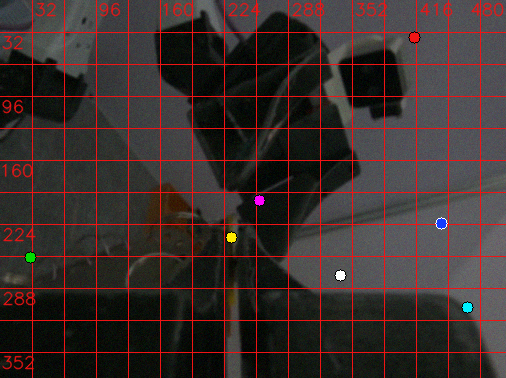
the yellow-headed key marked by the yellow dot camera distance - 12.2 centimeters.
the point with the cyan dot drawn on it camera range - 78.1 centimeters.
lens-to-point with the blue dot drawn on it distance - 94.1 centimeters.
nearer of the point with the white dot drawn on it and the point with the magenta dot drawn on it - The point with the magenta dot drawn on it.
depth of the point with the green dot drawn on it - 45.5 centimeters.
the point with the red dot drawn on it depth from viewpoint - 68.9 centimeters.
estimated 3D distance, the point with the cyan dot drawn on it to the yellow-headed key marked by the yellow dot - 85.8 centimeters.
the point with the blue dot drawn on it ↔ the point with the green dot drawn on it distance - 94.9 centimeters.
